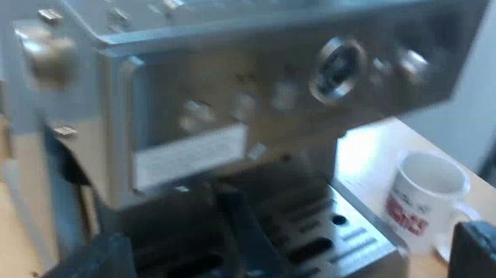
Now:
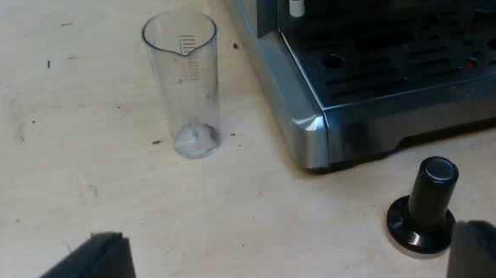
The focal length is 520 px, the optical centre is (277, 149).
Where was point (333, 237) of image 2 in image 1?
out of view
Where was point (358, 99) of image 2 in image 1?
out of view
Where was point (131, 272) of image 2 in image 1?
on the gripper
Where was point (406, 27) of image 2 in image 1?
[214, 249]
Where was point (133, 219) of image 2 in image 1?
out of view
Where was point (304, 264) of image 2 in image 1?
out of view
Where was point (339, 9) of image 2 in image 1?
[148, 241]
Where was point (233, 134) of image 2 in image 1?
out of view
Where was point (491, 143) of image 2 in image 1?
out of view
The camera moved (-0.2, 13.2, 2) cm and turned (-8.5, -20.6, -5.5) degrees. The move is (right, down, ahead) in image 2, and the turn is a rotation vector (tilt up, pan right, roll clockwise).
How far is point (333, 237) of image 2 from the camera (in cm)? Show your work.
In image 1: out of view, so can't triangulate
Depth by eye ≈ 38.2 cm
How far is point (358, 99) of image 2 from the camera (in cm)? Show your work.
In image 1: out of view, so can't triangulate
Depth by eye ≈ 40.2 cm
